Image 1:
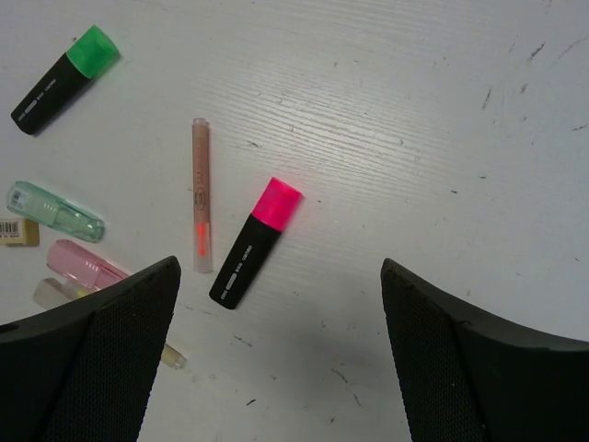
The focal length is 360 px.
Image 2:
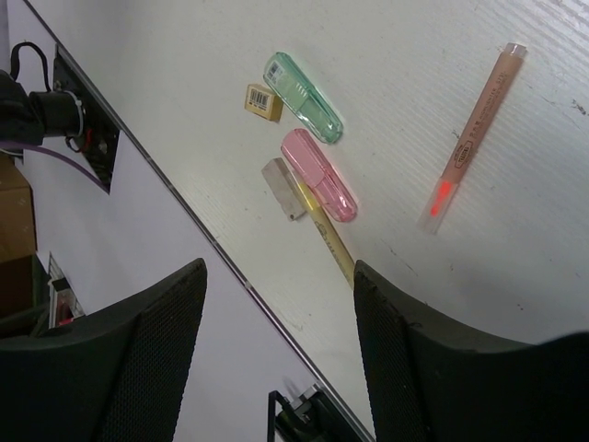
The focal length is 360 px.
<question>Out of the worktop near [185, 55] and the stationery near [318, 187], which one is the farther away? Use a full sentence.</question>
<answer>Of the two, the worktop near [185, 55] and the stationery near [318, 187], the farther is the worktop.</answer>
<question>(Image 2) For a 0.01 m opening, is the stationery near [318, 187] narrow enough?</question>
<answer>no</answer>
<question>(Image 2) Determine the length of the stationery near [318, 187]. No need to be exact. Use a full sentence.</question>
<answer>The object referred to as the stationery near [318, 187] is roughly 0.09 m long.</answer>
